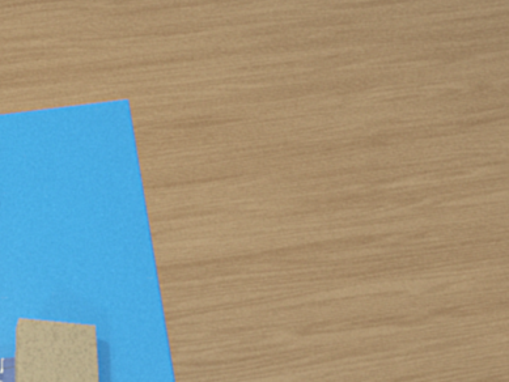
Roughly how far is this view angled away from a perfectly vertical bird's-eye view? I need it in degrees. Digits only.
44
